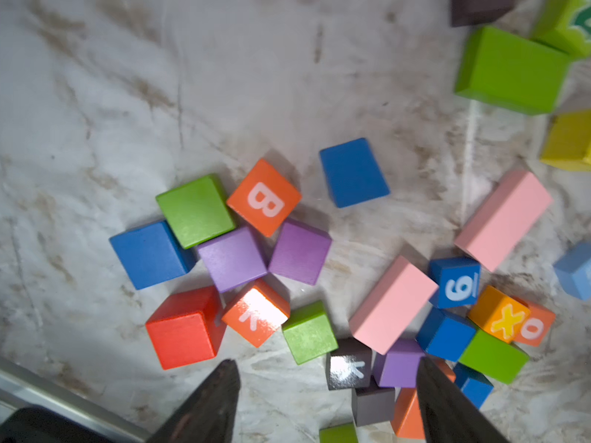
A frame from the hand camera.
<question>Find the gripper displacement, left-right and up-down in the camera view, that aligns it with the pink block near [503, 220]. Give it in centimetres.</question>
<answer>Right: 11.4 centimeters, up: 2.1 centimeters</answer>
<question>Tell me the along-axis distance from the gripper's tips to the pink block near [503, 220]. Give it in centimetres.</question>
<answer>Approximately 8.5 centimeters</answer>
<question>Sideways move to line up with the light-blue block near [584, 272], please. Give it in centimetres.</question>
<answer>Right: 19.0 centimeters</answer>
